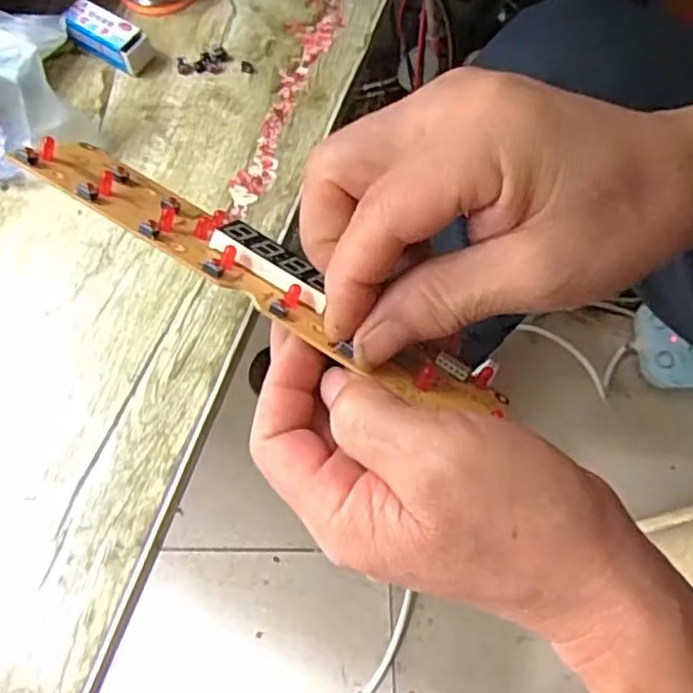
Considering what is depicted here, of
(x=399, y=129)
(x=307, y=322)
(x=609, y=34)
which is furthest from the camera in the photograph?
(x=609, y=34)

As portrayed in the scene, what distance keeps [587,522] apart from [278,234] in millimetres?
225

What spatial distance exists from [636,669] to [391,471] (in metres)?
0.089

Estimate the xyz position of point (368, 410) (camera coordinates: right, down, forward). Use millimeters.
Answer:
(7, 20, 209)

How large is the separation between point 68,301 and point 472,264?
228 mm

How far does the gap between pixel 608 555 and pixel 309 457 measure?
0.096m

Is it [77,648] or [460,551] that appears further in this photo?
[77,648]

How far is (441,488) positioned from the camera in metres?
0.196

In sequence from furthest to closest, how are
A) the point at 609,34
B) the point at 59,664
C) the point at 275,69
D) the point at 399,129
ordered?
the point at 609,34
the point at 275,69
the point at 59,664
the point at 399,129

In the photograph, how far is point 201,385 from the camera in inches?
12.84

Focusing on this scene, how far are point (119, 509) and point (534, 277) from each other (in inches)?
8.20

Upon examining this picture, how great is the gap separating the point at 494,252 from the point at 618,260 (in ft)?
0.121

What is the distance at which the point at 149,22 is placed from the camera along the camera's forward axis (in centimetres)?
42.3

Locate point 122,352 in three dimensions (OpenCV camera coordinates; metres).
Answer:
(-0.113, 0.003, 0.334)

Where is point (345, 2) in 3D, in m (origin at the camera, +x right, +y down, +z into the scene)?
(-0.001, -0.223, 0.437)

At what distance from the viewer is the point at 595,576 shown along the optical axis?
202 mm

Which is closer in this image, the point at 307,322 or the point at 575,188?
the point at 575,188

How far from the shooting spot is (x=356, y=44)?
421 mm

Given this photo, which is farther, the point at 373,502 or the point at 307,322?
the point at 307,322

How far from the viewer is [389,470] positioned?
0.671ft

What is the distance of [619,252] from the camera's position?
0.684 ft

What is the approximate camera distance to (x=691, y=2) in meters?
0.871

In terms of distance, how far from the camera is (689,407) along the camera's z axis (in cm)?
81.0
